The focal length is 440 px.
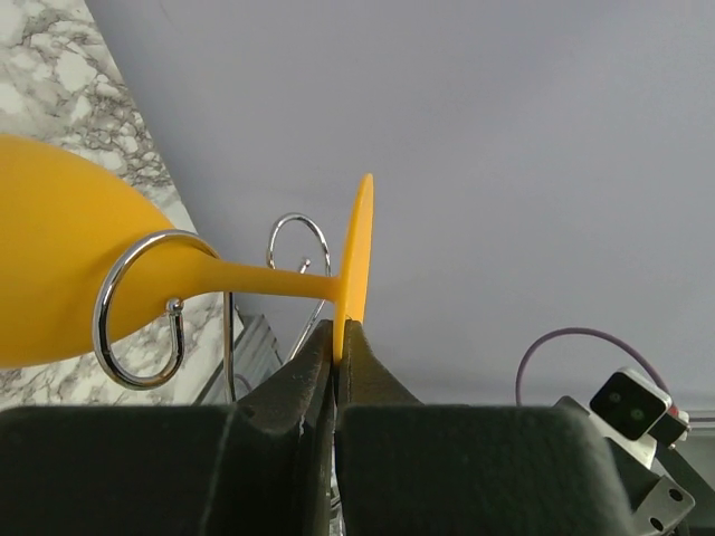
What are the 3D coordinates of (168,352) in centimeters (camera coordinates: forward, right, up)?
(58.7, -26.0, -10.6)

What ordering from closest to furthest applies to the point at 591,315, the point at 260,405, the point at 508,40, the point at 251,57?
1. the point at 260,405
2. the point at 508,40
3. the point at 251,57
4. the point at 591,315

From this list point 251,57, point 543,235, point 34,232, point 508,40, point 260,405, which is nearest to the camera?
point 260,405

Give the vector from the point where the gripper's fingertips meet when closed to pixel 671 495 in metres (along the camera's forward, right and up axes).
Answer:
(0.134, 0.210, -0.126)

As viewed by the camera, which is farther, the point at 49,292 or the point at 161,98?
the point at 161,98

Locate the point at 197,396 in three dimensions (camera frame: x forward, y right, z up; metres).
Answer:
(0.630, -0.237, -0.179)

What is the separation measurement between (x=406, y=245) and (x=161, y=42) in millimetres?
429

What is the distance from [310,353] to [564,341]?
0.689m

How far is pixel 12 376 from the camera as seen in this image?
1.310 ft

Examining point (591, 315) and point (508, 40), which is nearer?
point (508, 40)

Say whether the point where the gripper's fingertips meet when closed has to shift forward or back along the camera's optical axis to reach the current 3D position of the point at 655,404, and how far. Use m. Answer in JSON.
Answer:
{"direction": "forward", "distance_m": 0.170}

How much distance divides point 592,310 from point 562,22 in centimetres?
40.0

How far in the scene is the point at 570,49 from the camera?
0.476 meters

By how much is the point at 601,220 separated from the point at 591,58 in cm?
20.4

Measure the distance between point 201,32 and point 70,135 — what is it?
206mm

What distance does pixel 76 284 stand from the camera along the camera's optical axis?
0.425 feet

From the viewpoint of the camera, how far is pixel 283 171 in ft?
2.078

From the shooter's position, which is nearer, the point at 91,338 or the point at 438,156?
the point at 91,338

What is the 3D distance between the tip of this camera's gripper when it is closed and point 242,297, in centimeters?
67.8

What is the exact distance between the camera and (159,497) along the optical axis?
1.18 inches

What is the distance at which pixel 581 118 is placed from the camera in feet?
1.677

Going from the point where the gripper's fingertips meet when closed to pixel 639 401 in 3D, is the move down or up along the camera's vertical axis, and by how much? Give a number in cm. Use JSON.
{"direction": "down", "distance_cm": 7.7}

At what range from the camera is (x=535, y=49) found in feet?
1.585

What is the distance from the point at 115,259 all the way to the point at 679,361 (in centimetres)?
80.1

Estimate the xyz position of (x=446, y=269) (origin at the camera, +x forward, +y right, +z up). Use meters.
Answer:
(0.668, 0.130, 0.006)

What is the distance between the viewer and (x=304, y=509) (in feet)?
0.216

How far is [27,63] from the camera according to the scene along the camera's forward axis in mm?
450
